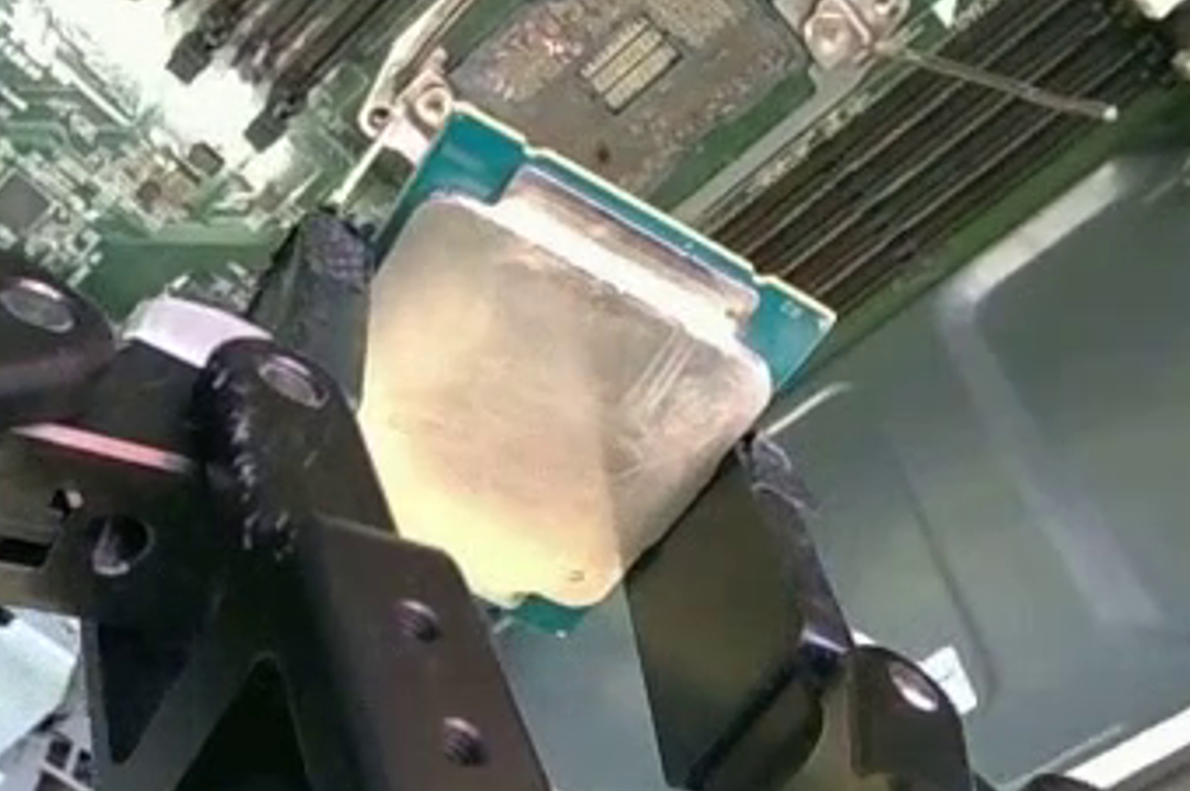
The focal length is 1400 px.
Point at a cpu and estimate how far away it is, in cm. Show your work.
Location: (551, 390)
Edge pixels: (371, 288), (704, 481)
Span in the image = √((704 − 371)² + (481 − 288)²) = 385 px
Actual span ≈ 4.1 cm
Depth = focal length × actual span ÷ span in the image = 1400 × 4.1 ÷ 385 = 14.9 cm
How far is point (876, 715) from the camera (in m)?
0.112
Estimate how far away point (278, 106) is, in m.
0.301
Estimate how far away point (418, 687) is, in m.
0.080
